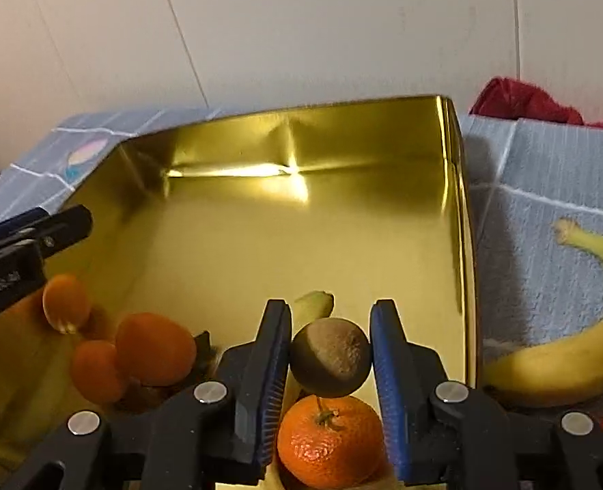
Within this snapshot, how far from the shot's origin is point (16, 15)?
2.131 ft

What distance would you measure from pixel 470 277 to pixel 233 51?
40.2cm

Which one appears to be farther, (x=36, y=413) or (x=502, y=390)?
(x=36, y=413)

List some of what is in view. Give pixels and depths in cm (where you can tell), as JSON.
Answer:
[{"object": "gold tin", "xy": [465, 255]}, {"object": "small brown kiwi", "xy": [330, 355], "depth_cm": 11.0}, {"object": "mandarin", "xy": [330, 441], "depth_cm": 13.3}]

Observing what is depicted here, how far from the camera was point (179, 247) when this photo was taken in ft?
0.949

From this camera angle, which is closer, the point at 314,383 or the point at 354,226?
the point at 314,383

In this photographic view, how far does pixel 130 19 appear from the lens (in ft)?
1.597

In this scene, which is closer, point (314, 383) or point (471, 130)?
point (314, 383)

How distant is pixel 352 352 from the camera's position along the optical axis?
0.112 meters

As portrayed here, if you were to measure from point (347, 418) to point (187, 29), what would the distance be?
0.478m

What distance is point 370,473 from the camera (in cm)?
14.1

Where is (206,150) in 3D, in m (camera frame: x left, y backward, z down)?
(0.079, -0.334, -0.077)

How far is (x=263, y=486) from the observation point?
139 millimetres

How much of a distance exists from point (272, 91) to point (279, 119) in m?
0.184

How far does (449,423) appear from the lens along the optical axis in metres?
0.075

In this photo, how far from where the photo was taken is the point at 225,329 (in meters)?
0.227

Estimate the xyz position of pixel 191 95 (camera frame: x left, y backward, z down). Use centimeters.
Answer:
(15.4, -53.4, -20.1)

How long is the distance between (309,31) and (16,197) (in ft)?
1.394
